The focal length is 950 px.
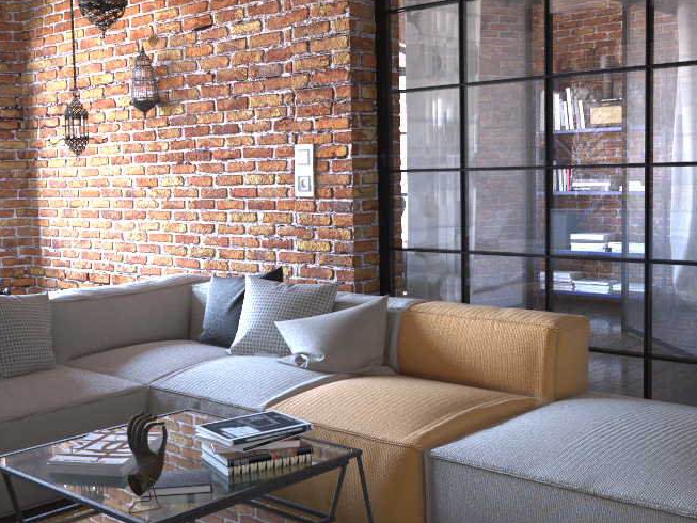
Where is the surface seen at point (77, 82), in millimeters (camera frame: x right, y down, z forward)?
(-1715, -1132, 5881)

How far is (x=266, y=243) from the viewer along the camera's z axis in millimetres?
4879

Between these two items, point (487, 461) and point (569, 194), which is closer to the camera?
point (487, 461)

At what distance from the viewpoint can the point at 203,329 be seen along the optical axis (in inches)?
175

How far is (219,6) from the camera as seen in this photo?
16.3 ft

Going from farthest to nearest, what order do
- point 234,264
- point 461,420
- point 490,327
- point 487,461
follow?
point 234,264 > point 490,327 > point 461,420 > point 487,461

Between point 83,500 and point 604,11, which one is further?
point 604,11

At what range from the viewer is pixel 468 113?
14.0 ft

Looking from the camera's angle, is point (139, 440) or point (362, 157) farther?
point (362, 157)

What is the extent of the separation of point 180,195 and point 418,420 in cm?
265

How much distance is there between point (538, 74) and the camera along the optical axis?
4012mm

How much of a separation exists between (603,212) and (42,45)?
397 cm

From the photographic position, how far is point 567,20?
12.8 ft

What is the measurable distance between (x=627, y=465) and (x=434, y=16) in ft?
7.86

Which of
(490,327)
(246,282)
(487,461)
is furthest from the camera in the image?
(246,282)

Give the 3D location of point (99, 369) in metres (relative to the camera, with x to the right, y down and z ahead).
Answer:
(-1.08, 0.47, 4.04)

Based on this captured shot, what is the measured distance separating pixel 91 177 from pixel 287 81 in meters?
1.82

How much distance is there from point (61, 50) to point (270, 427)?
4.17 m

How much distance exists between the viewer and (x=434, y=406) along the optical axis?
3.21 meters

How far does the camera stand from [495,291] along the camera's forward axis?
4242 millimetres

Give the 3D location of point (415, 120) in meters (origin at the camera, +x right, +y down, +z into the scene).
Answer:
(0.31, -0.66, 4.44)

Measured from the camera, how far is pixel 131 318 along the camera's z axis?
448cm

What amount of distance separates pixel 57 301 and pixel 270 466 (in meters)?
2.09
